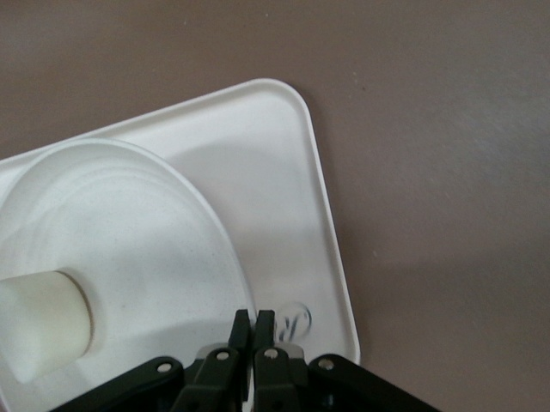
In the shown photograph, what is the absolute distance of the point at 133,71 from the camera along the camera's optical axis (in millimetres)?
262

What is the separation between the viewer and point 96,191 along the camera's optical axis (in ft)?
0.590

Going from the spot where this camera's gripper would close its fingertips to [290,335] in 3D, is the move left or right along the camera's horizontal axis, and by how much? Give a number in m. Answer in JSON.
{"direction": "right", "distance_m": 0.020}

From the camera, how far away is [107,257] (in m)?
0.192

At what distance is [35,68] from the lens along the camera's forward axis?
284mm

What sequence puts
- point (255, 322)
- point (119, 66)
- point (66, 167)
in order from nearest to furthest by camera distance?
point (255, 322)
point (66, 167)
point (119, 66)

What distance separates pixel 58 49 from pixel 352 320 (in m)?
0.321

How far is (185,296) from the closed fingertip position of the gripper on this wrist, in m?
0.048

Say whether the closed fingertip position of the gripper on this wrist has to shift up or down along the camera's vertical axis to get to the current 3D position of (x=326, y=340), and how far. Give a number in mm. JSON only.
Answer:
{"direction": "down", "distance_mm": 31}

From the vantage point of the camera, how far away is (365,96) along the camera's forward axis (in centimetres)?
22.2

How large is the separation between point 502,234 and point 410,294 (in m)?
0.067

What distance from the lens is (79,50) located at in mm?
274

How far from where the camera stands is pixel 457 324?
21.0 centimetres

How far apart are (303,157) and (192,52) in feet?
0.391

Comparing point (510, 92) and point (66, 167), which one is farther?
point (510, 92)

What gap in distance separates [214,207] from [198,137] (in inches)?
2.06

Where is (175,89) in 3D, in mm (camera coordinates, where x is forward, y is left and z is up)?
(254, 78, 90)

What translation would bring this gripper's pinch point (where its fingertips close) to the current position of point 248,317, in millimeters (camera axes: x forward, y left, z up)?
(-12, 2, 10)

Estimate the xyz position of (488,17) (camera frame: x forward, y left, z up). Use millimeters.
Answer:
(205, -132, 118)

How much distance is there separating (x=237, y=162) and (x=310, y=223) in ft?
0.221

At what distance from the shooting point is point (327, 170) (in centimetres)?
22.8

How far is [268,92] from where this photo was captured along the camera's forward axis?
23.0 cm

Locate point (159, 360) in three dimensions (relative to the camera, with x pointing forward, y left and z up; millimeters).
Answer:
(111, 40, -52)

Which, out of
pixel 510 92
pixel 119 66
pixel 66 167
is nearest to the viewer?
pixel 66 167

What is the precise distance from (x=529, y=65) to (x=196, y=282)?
0.237 m

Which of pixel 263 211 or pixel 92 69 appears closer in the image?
pixel 263 211

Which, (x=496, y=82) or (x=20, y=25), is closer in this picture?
(x=496, y=82)
